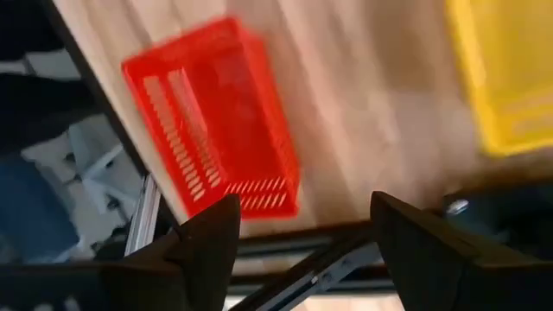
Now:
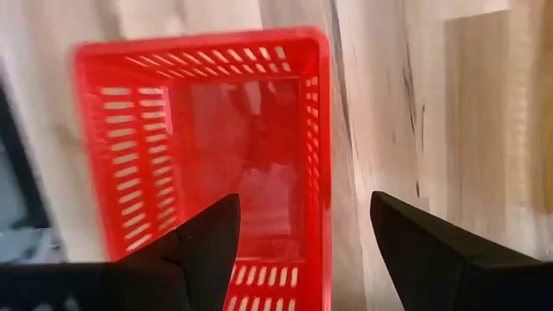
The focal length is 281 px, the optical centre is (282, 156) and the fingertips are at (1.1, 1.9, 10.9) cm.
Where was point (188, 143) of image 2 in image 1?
[201, 102]
